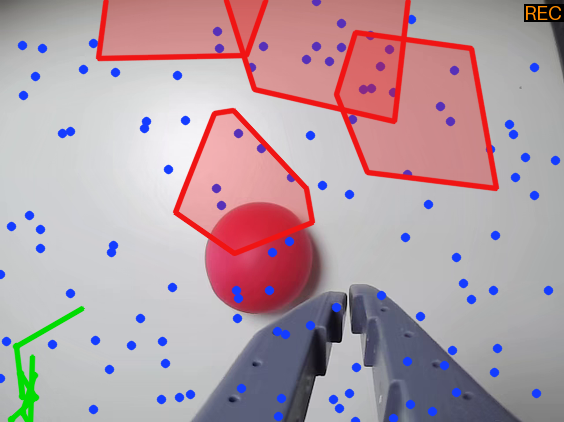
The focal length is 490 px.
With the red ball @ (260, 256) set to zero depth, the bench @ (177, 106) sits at 70 mm.
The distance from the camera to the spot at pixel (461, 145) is 305 mm.
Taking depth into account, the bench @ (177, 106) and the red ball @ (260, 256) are 133 mm apart.
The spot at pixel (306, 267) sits 252 mm from the camera.
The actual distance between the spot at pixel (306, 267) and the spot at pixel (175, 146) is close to 122 mm.
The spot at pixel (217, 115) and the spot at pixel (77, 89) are 115 mm apart.
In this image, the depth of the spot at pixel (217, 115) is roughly 304 mm.
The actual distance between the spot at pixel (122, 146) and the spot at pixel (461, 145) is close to 226 mm.
